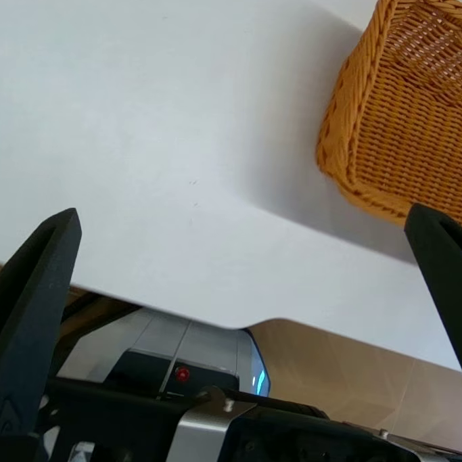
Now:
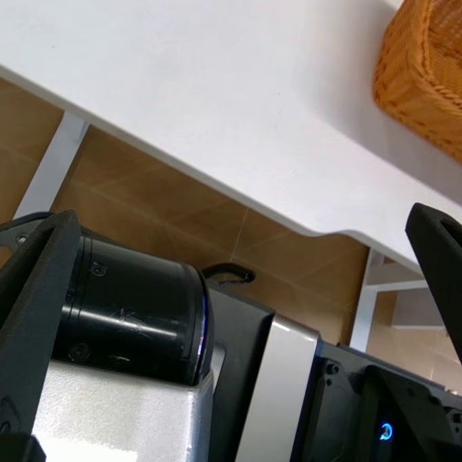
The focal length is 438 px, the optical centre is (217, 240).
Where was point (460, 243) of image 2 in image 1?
on the gripper
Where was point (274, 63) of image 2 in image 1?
[190, 143]
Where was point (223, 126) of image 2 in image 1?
[125, 236]
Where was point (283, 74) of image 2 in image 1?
[200, 156]
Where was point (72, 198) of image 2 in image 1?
hidden
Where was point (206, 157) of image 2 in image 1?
[106, 275]
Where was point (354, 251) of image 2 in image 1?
hidden
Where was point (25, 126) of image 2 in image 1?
out of view
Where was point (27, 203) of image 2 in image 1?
hidden
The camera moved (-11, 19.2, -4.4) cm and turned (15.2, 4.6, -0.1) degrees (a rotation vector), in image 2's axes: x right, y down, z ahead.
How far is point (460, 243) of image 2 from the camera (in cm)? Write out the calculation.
Match in image 1: it moves with the camera, so can't triangulate
Depth ≈ 10.3 cm
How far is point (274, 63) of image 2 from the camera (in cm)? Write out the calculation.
Match in image 1: (190, 143)
Lens distortion: small
Corrected for the turn = (190, 143) rotated by (-15.2, -4.6, 0.1) degrees = (155, 260)
Disparity in y = 260 − 63 = 197 px
Pixels from centre = 260 − 240 = 20 px
Depth = (focal length × move down − pixels from centre × move ahead) / disparity = (438 × 19.2 − 20 × (-4.4)) / 197 = (8409.6 − (-88)) / 197 = 8497.6 / 197 = 43.1 cm
